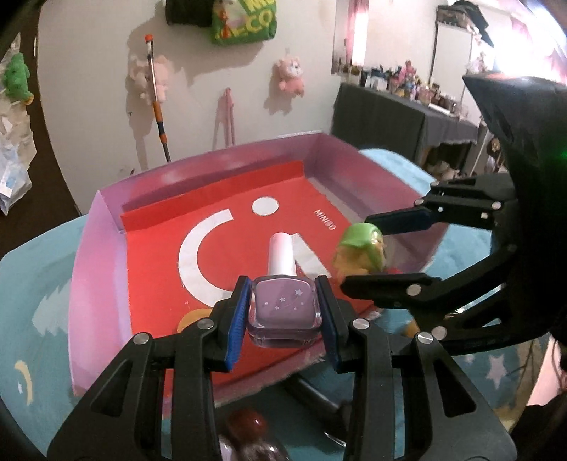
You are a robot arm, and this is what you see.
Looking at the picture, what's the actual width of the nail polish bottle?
1.3 inches
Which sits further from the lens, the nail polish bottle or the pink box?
the pink box
